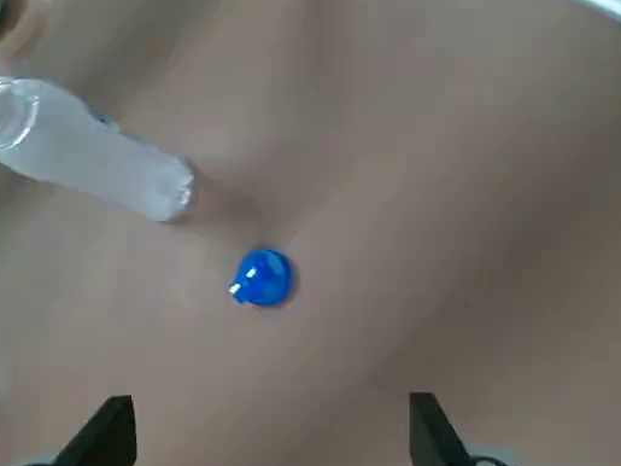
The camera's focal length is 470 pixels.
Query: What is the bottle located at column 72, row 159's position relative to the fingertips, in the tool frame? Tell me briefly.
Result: Roughly 8.2in left, 3.5in up and 11.6in forward.
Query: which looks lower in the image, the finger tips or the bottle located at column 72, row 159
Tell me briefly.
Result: The finger tips are lower in the image.
